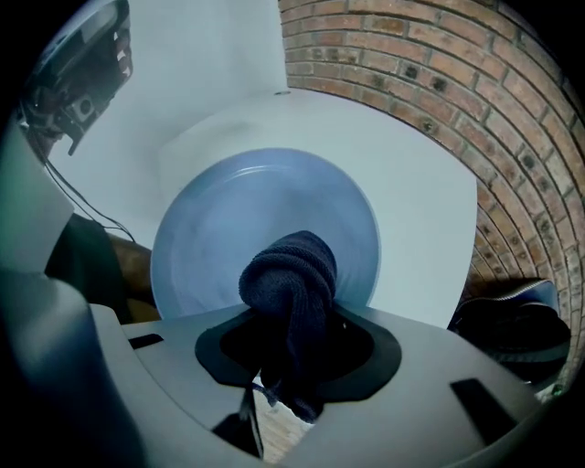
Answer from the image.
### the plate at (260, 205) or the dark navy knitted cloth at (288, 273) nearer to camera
The dark navy knitted cloth

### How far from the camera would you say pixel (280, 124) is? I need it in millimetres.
Around 267 millimetres

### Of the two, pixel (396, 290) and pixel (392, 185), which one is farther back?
Pixel (392, 185)

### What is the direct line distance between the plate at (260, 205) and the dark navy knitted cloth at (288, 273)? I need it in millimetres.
Around 110 millimetres

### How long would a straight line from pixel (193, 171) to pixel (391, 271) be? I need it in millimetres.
Around 360 millimetres

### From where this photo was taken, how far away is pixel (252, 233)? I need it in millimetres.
Around 151 millimetres

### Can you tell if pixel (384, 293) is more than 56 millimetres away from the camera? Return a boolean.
True

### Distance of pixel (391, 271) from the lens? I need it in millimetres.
Around 127 millimetres

